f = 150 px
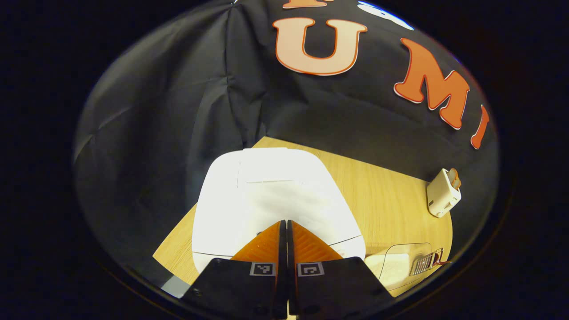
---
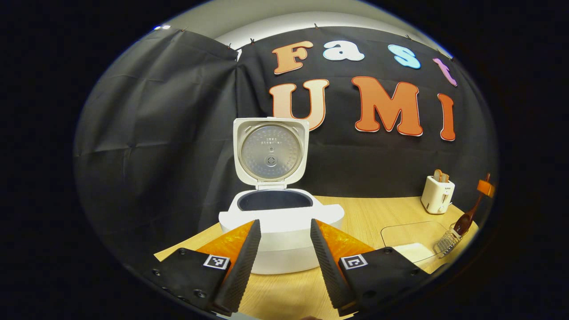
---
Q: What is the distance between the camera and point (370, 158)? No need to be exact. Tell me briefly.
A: 0.58 meters, roughly.
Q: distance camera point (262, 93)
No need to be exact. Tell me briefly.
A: Estimated at 0.78 meters.
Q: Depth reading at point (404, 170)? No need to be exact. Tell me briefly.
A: Maybe 0.52 meters.
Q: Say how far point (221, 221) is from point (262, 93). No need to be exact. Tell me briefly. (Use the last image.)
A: approx 0.83 meters
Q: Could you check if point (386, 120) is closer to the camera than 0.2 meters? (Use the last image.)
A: No
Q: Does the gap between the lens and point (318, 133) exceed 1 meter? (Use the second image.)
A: No
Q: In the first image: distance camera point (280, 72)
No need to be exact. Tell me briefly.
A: 0.44 meters or so.
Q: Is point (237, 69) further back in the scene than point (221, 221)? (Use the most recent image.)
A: Yes
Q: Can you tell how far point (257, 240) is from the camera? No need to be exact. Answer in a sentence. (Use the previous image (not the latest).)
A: Point (257, 240) sits about 0.11 meters away.
